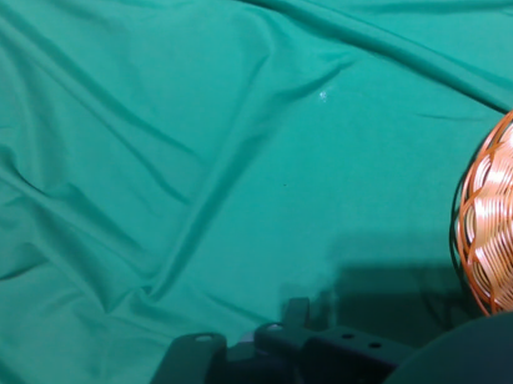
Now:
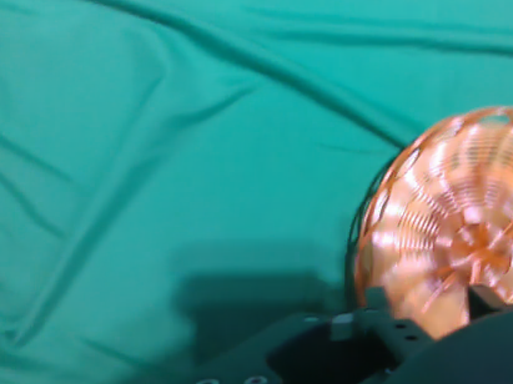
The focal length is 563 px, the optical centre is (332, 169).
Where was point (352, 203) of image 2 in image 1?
[456, 171]
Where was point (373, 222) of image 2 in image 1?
[475, 189]
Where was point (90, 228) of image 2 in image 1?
[210, 197]
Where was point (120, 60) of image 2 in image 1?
[230, 43]
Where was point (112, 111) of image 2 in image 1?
[226, 90]
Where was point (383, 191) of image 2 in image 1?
[485, 157]
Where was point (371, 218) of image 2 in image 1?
[472, 185]
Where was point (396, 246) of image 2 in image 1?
[502, 214]
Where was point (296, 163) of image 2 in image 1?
[396, 133]
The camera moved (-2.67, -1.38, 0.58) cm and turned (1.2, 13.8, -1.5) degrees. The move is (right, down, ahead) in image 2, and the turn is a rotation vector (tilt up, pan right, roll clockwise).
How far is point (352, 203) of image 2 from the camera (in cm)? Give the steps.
Same point in image 1: (456, 171)
Lens distortion: small
Without the rotation = (456, 171) rotated by (-1.2, -13.8, 1.5) degrees = (318, 184)
Parallax in x = 318 − 352 = -34 px
Pixels from centre = 318 − 332 = -14 px
Depth = (focal length × move right − pixels from centre × move ahead) / parallax = (563 × (-2.67) − (-14) × 0.58) / (-34) = (-1503.21 − (-8.12)) / (-34) = -1495.09 / (-34) = 44.0 cm
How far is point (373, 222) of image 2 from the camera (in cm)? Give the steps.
Same point in image 1: (475, 189)
Lens distortion: small
Without the rotation = (475, 189) rotated by (-1.2, -13.8, 1.5) degrees = (336, 202)
Parallax in x = 336 − 373 = -37 px
Pixels from centre = 336 − 332 = 4 px
Depth = (focal length × move right − pixels from centre × move ahead) / parallax = (563 × (-2.67) − 4 × 0.58) / (-37) = (-1503.21 − 2.32) / (-37) = -1505.53 / (-37) = 40.7 cm
